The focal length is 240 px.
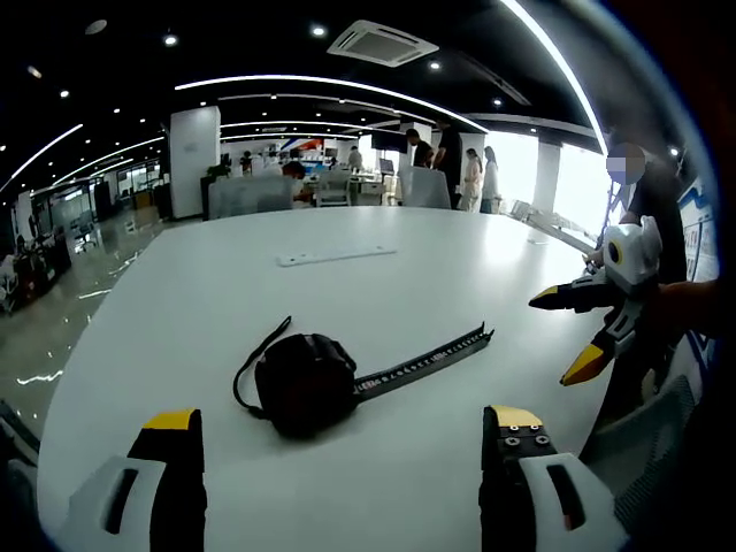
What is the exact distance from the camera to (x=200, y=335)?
0.945 feet

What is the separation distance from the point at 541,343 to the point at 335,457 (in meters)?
0.356

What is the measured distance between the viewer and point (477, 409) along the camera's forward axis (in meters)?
0.217

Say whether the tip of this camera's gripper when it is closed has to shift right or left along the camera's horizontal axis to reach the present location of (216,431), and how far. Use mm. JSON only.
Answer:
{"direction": "left", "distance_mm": 137}

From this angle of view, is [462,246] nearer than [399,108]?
Yes

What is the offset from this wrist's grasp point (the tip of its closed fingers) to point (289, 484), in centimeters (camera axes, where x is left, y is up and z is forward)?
(5.8, -9.8, 3.0)

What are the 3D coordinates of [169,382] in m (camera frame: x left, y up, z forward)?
(0.221, -0.107, 0.210)

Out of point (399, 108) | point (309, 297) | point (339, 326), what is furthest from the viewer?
point (399, 108)

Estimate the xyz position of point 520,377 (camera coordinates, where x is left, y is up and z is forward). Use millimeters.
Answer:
(-213, -113, 253)

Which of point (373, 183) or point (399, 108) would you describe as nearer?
point (373, 183)

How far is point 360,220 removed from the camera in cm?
88.7

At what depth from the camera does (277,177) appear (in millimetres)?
1147

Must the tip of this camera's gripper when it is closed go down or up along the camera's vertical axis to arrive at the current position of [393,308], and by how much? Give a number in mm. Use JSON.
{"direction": "up", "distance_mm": 31}

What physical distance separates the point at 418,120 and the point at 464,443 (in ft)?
22.834

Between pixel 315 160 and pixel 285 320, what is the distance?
6.198 meters

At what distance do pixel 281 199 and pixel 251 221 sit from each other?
1.387 feet

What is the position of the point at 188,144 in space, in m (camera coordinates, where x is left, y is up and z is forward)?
(3.645, 3.166, 3.608)

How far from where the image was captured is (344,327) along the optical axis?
0.336m

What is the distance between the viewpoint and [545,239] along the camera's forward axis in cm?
108.0

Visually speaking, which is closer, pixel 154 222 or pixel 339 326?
pixel 339 326

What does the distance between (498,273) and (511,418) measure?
0.567 m

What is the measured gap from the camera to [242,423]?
0.624 feet

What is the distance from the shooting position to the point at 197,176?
4.034 metres

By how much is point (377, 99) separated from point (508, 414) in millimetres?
5902

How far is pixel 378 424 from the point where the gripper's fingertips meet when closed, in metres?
0.114

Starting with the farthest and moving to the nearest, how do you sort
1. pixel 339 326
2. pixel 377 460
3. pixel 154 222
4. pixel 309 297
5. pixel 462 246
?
1. pixel 154 222
2. pixel 462 246
3. pixel 309 297
4. pixel 339 326
5. pixel 377 460

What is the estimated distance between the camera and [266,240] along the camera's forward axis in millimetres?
631
